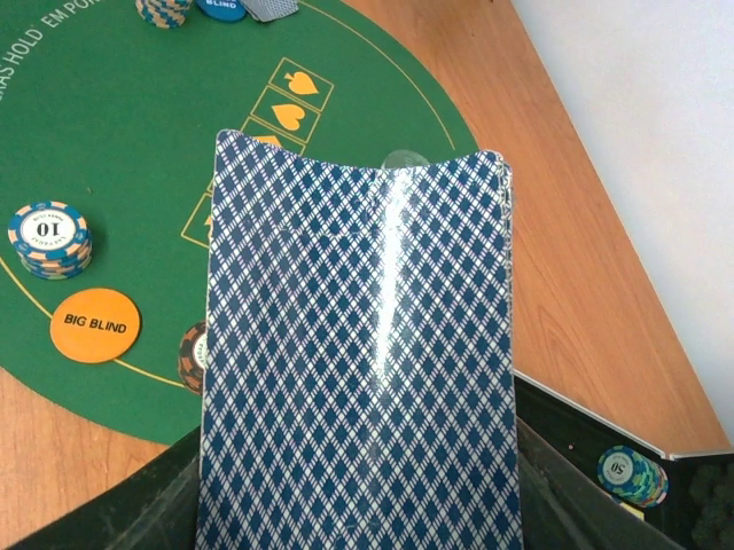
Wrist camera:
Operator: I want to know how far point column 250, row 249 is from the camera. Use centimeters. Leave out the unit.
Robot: 7.6
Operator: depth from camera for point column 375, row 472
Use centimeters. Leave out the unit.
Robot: 7.1
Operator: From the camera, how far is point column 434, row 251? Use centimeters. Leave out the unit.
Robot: 8.2
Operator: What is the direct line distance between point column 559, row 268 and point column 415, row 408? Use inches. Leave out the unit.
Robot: 18.1
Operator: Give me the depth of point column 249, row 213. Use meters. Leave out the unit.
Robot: 0.078
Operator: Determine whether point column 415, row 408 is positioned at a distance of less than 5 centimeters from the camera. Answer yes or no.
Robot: No
